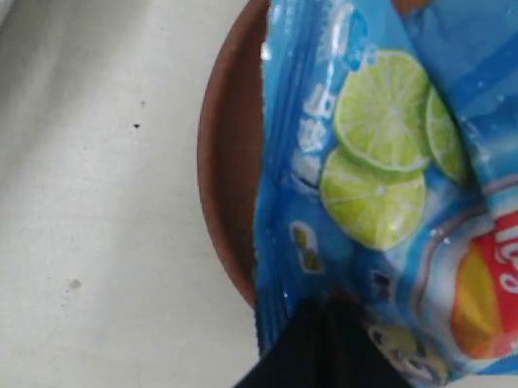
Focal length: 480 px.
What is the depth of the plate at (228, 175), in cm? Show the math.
Physical span ≈ 7.4 cm
Opposite edges: (224, 269), (235, 20)
Span in the image = √((235 − 224)² + (269 − 20)²) = 249 px
Depth = focal length × physical span ÷ span in the image = 480 × 7.4 ÷ 249 = 14.3 cm
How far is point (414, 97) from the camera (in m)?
0.099
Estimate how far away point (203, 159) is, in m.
0.139
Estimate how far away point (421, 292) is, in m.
0.098
